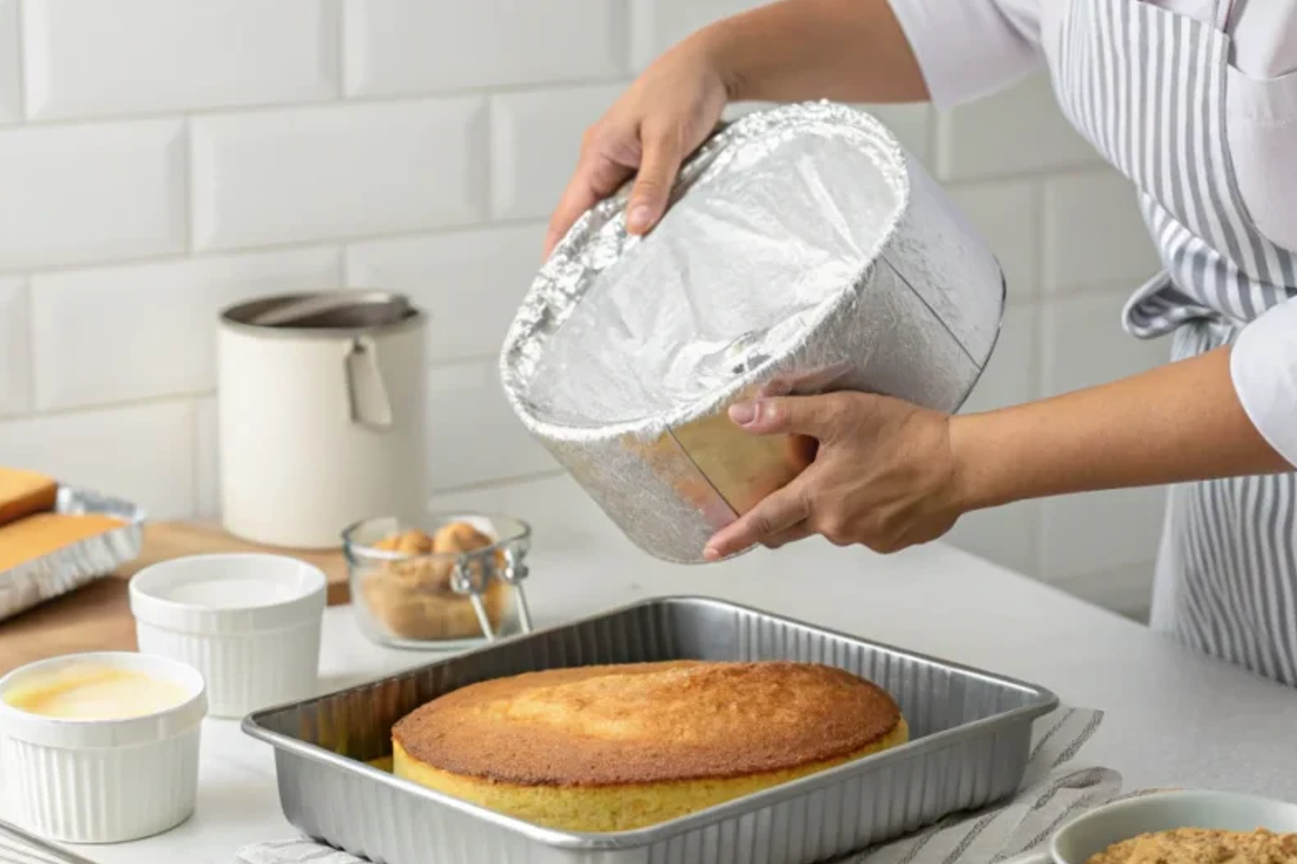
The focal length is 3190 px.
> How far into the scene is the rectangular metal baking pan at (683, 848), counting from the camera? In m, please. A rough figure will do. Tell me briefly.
Depth: 1.4 m.
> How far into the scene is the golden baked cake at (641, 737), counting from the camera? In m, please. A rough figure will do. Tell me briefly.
Depth: 1.4 m.
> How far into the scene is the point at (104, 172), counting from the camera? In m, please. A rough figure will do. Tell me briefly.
Depth: 2.0 m.
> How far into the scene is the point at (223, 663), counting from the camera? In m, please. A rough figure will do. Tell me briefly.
Depth: 1.7 m.
